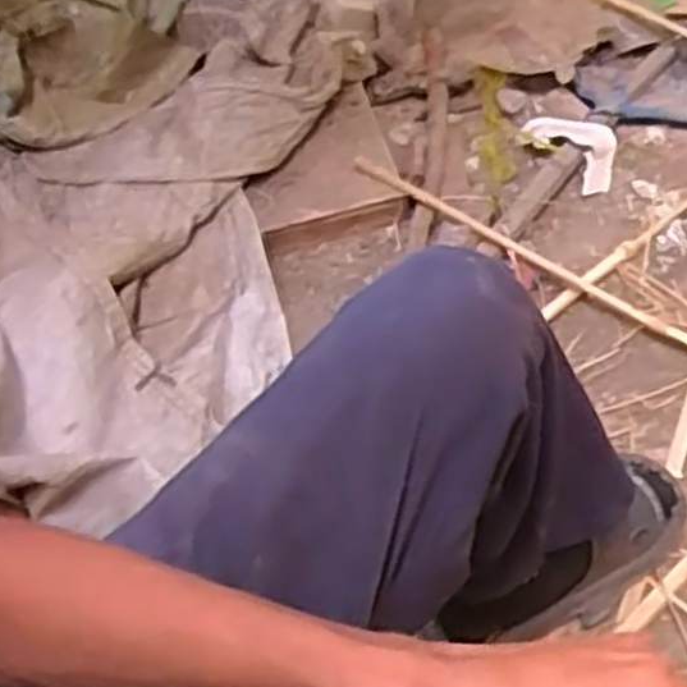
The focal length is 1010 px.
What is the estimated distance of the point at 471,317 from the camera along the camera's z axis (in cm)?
53.0

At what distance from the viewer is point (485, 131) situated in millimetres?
1332

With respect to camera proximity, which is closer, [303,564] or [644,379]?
[303,564]

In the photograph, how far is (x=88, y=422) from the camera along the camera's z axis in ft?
3.658

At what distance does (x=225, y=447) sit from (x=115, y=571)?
0.111m

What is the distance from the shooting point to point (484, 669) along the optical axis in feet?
1.332

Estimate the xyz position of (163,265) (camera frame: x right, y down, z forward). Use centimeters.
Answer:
(-20.5, -9.0, 119.3)

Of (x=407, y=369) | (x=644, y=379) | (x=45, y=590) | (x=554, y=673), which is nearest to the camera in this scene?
(x=554, y=673)

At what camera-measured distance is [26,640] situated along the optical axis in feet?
1.555

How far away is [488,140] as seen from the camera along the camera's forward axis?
1.317 m

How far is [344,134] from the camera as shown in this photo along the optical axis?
128.2 cm

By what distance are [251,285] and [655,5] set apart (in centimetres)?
67.6

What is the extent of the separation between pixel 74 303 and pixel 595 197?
2.063ft

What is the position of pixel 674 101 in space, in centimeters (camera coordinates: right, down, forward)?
(44.2, -32.3, 130.0)

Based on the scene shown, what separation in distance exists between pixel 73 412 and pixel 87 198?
0.268 metres

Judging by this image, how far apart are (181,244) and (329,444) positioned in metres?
0.705

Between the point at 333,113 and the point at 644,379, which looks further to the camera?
the point at 333,113

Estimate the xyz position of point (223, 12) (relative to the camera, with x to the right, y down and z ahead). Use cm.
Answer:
(-16.0, -45.0, 138.7)

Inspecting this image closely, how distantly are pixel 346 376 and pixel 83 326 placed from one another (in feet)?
2.168

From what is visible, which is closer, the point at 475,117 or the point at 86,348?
the point at 86,348

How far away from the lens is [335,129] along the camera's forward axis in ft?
4.208

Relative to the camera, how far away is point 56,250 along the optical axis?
116.0 cm

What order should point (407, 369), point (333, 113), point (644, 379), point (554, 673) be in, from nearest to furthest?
1. point (554, 673)
2. point (407, 369)
3. point (644, 379)
4. point (333, 113)
